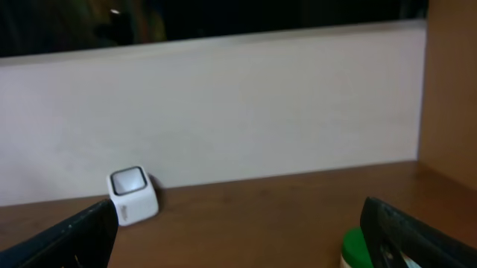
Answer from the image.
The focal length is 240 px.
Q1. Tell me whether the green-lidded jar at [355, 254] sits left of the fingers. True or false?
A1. False.

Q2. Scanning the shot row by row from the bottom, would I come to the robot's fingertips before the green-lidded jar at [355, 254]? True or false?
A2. False.

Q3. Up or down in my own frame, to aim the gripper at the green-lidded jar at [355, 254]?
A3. down

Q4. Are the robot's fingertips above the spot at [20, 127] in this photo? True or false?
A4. False.

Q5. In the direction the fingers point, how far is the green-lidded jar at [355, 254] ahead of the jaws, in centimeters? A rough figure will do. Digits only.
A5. 13

